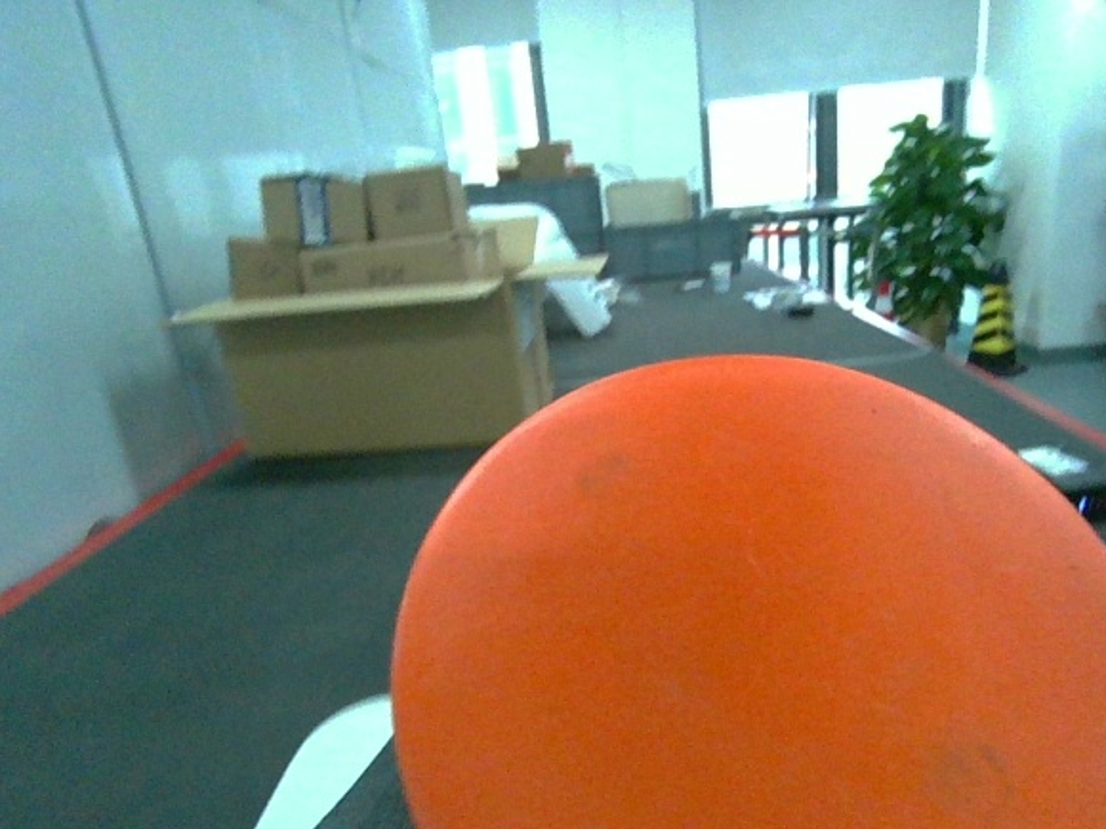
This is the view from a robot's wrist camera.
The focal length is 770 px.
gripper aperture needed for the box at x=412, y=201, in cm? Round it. That'd be about 10 cm.
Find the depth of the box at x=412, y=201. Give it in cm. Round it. Depth: 118 cm.
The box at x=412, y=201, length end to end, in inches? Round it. 6 in or so.
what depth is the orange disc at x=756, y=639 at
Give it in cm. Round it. Estimated at 6 cm.
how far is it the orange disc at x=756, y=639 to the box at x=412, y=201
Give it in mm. About 1252 mm apart.
